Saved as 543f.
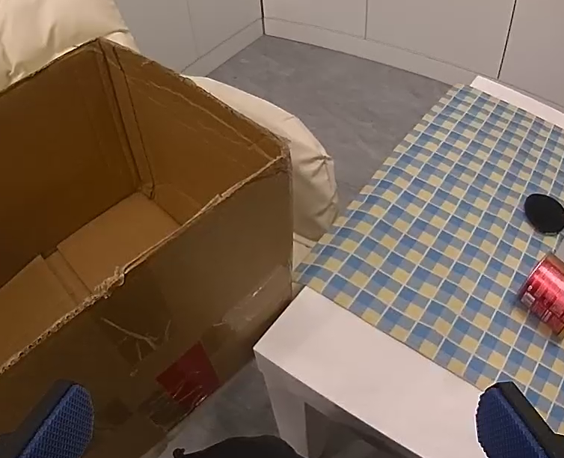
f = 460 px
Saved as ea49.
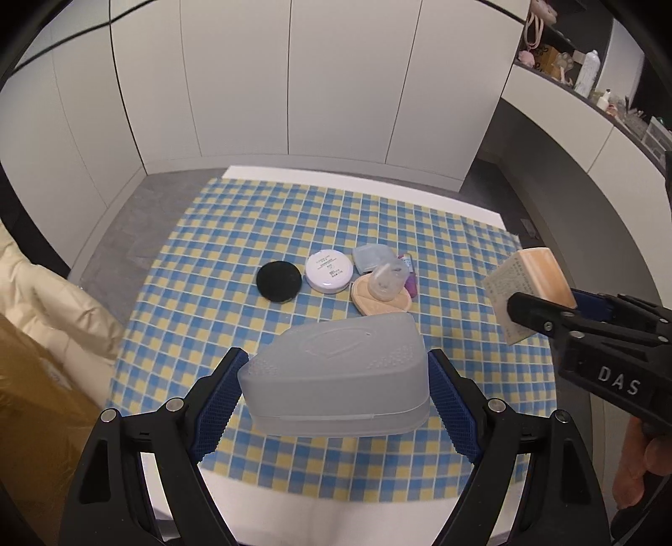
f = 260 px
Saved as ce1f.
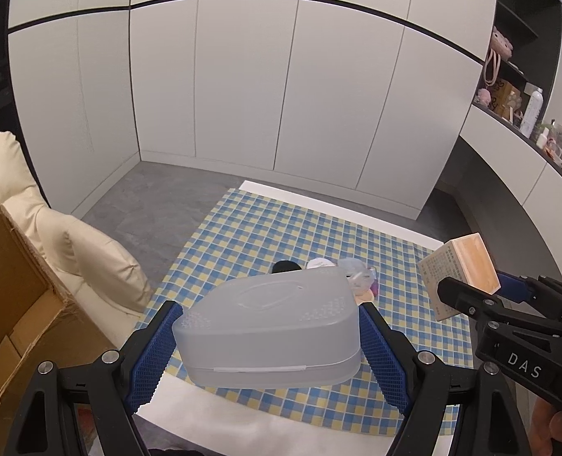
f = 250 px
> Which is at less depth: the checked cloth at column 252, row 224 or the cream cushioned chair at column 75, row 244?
the cream cushioned chair
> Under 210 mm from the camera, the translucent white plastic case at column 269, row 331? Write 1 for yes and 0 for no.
1
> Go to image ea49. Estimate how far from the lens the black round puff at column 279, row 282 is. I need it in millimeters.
292 mm
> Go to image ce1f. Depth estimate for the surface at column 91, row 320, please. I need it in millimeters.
194 mm
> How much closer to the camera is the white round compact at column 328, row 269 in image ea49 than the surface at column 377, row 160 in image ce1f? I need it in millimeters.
923 mm
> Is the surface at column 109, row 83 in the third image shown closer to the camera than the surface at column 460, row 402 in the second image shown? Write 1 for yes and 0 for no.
0
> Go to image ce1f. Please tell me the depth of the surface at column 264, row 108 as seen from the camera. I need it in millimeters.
1148 mm
